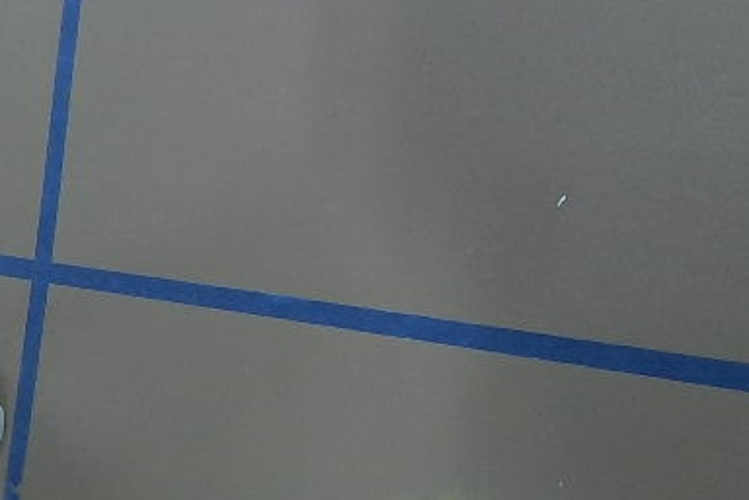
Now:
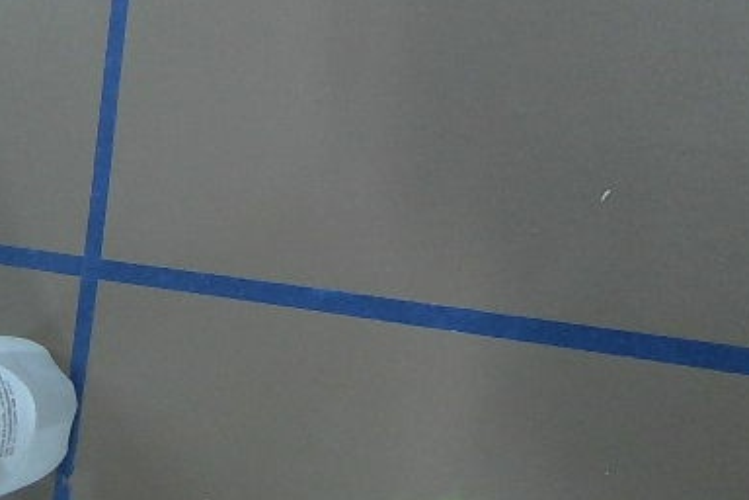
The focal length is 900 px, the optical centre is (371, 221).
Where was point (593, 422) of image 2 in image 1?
[550, 432]
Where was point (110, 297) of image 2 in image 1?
[61, 302]
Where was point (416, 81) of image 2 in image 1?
[373, 82]
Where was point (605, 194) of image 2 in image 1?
[563, 199]
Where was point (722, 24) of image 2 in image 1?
[681, 27]
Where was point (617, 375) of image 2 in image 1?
[573, 384]
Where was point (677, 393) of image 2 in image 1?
[634, 402]
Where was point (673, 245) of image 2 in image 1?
[631, 251]
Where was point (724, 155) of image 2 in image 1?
[682, 160]
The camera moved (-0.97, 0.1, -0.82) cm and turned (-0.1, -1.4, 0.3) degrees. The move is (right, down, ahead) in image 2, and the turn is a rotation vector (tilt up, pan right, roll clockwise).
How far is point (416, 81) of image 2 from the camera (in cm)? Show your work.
Same point in image 1: (373, 82)
Lens distortion: small
With the camera's turn undone = (373, 82) rotated by (0.1, 1.4, -0.3) degrees = (394, 80)
Disparity in x = 394 - 416 = -22 px
Pixels from centre = 394 - 371 = 23 px
Depth = (focal length * move right - pixels from centre * move ahead) / disparity = (900 * (-0.97) - 23 * (-0.82)) / (-22) = (-873 - (-18.86)) / (-22) = -854.14 / (-22) = 38.8 cm
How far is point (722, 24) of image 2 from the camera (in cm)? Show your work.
Same point in image 1: (681, 27)
Lens distortion: small
With the camera's turn undone = (681, 27) rotated by (0.1, 1.4, -0.3) degrees = (705, 22)
Disparity in x = 705 - 722 = -17 px
Pixels from centre = 705 - 371 = 334 px
Depth = (focal length * move right - pixels from centre * move ahead) / disparity = (900 * (-0.97) - 334 * (-0.82)) / (-17) = (-873 - (-273.88)) / (-17) = -599.12 / (-17) = 35.2 cm
